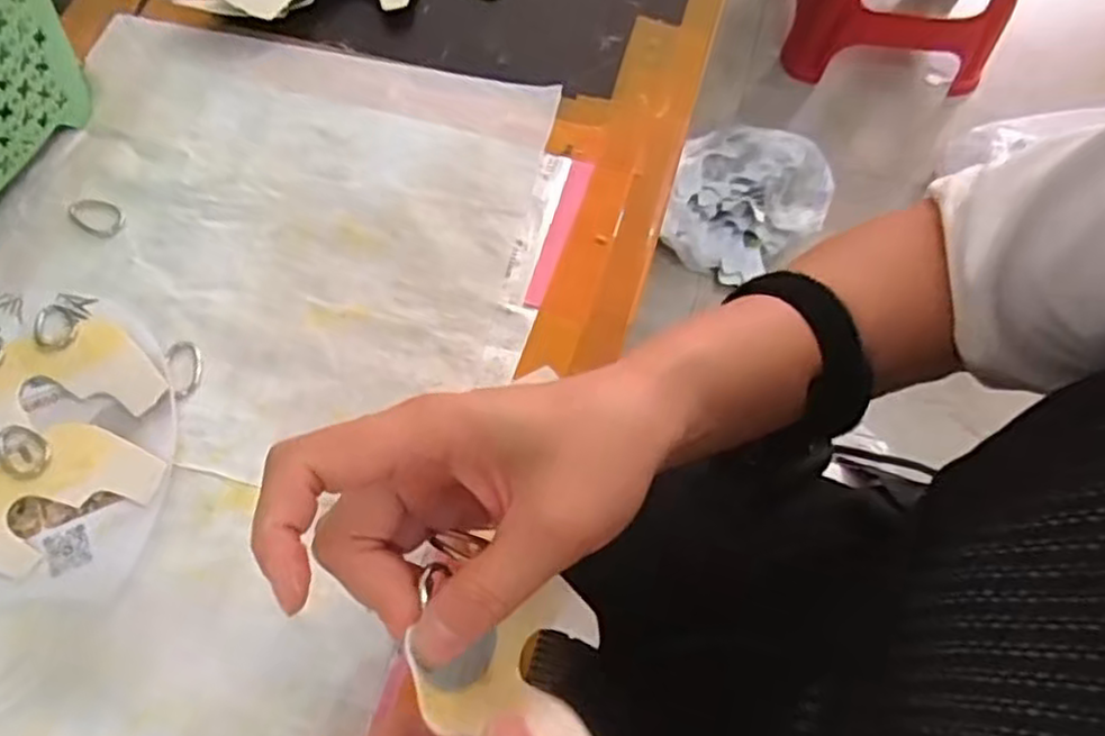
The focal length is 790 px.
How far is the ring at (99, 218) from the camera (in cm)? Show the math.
Edges: (66, 211), (125, 225)
Real span ≈ 3.1 cm
Span in the image = sqrt((125 - 66)^2 + (225 - 211)^2) = 61 px
Distance = focal length * real span / span in the image = 790 * 3.1 / 61 = 40.1 cm
